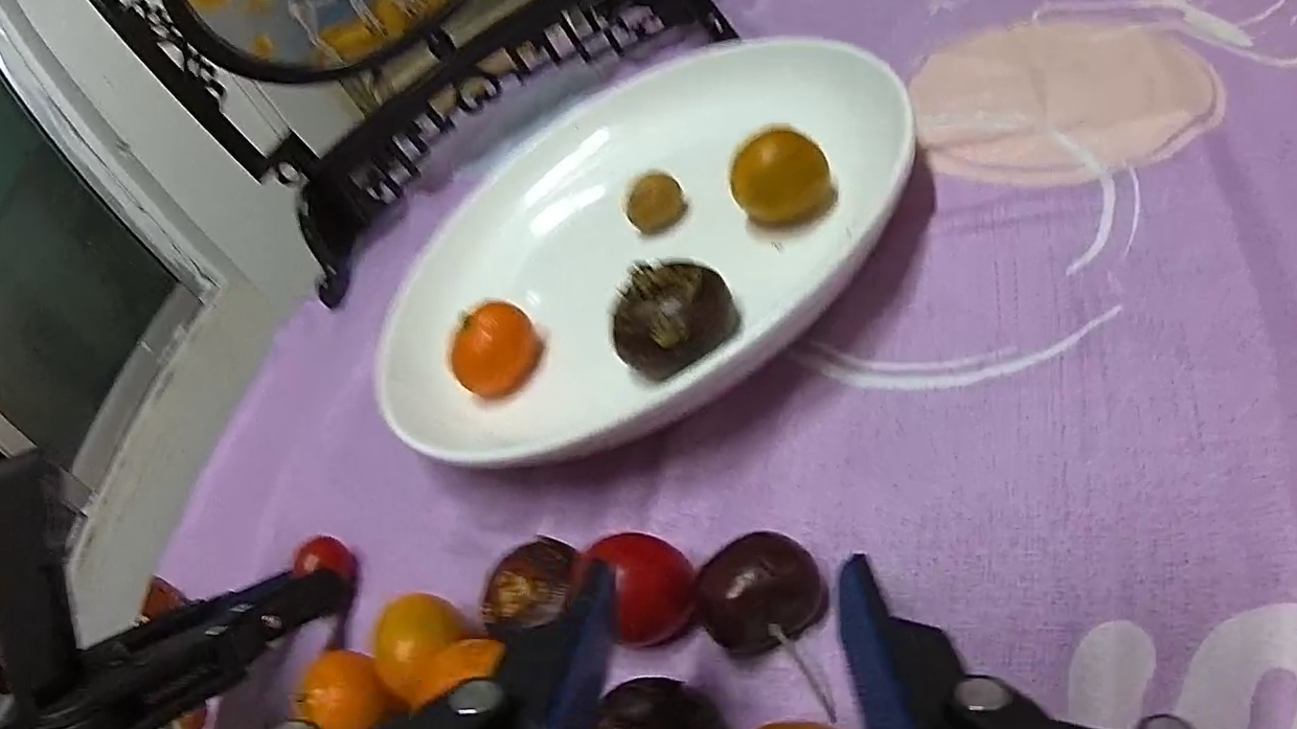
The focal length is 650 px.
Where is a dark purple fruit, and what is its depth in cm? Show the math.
Pixel: (673, 315)
Edges: (614, 347), (721, 278)
Apparent size = sqrt((721 - 614)^2 + (347 - 278)^2) = 127 px
Real size ≈ 4.1 cm
Distance = focal length * real size / apparent size = 650 * 4.1 / 127 = 21.0 cm
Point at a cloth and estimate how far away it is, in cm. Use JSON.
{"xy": [1189, 395], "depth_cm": 13.9}
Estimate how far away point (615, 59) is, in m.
0.46
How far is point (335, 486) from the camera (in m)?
0.29
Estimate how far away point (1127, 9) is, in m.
0.25
